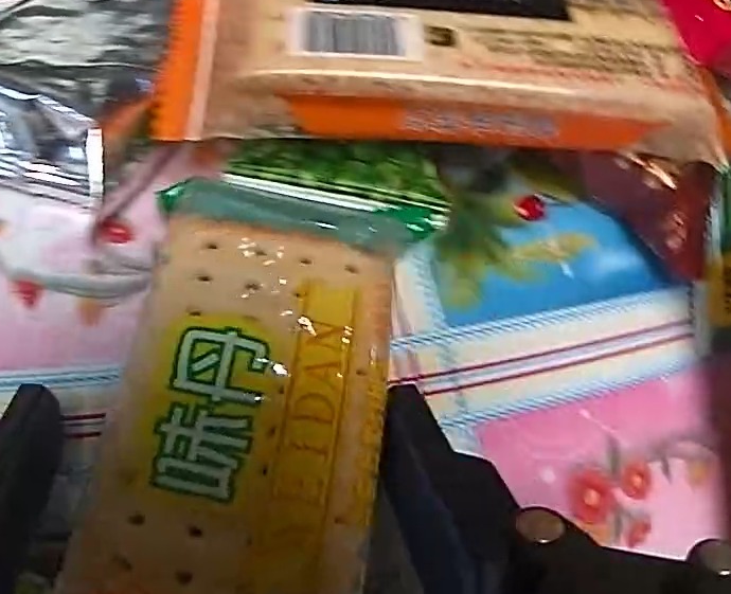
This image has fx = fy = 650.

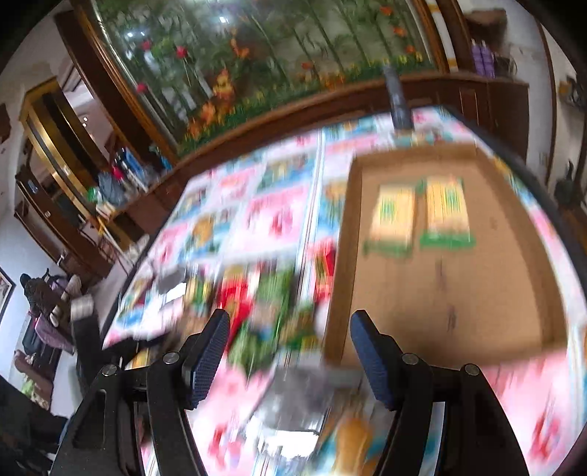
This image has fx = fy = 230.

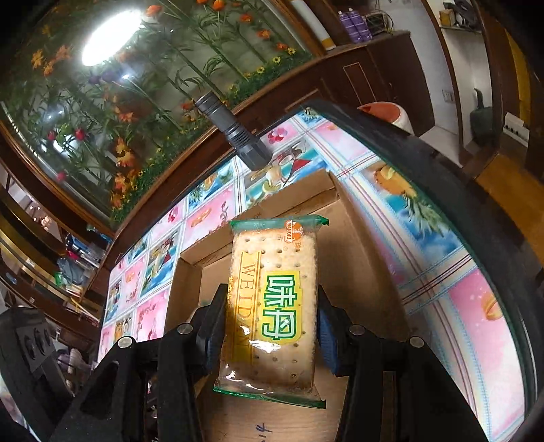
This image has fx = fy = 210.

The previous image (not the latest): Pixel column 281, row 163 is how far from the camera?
about 50.5 cm
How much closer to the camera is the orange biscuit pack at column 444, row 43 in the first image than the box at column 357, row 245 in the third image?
3.5 cm
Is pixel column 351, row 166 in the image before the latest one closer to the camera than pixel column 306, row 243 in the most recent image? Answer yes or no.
no
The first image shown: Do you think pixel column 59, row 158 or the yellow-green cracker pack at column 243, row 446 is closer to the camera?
the yellow-green cracker pack at column 243, row 446
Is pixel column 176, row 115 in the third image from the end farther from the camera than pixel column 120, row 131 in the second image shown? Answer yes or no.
no
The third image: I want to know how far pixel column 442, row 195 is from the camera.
about 12.9 cm
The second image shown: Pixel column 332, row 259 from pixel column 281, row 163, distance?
about 33.0 cm
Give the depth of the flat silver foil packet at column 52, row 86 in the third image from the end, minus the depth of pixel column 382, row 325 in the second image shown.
-4.1 cm
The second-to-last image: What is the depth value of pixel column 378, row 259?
about 22.4 cm
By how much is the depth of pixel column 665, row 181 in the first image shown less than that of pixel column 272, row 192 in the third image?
12.5 cm
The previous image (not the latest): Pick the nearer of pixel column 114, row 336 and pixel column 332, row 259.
pixel column 332, row 259
